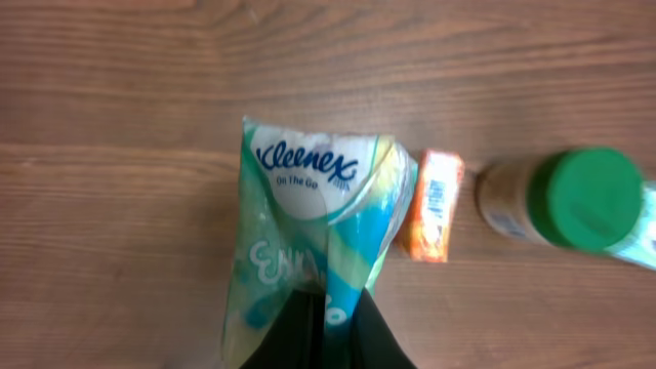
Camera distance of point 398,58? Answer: Roughly 0.276 m
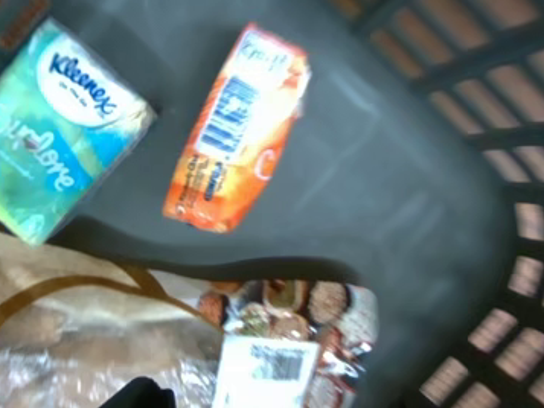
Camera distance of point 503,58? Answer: Roughly 0.155 m
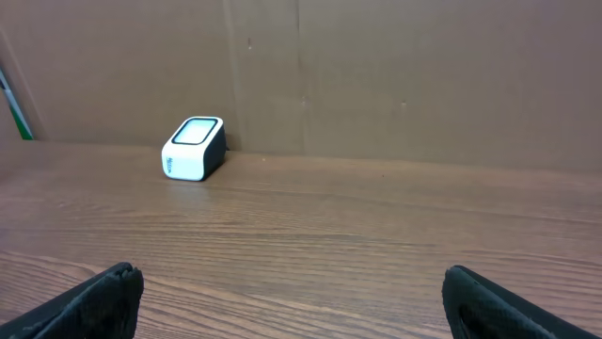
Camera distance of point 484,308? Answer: Roughly 0.077 m
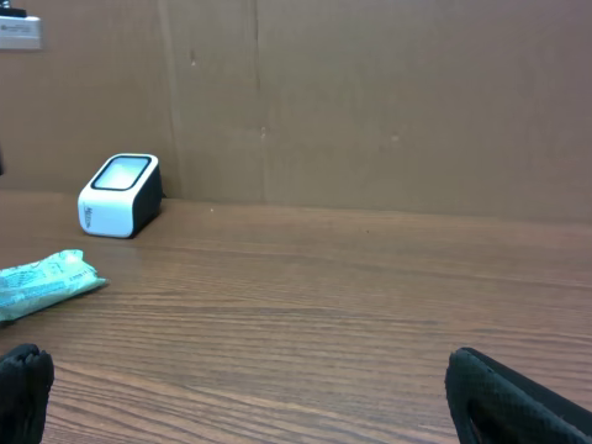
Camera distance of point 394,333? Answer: Roughly 0.380 m
